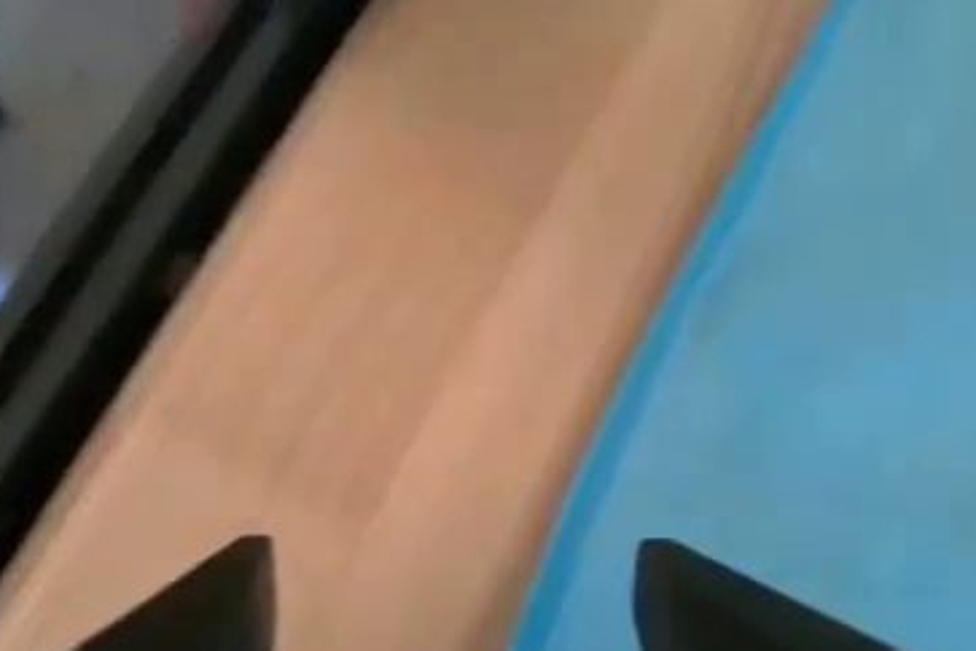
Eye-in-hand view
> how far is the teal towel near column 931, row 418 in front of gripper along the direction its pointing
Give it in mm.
38 millimeters
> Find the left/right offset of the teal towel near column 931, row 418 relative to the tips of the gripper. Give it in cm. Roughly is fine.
right: 8 centimeters
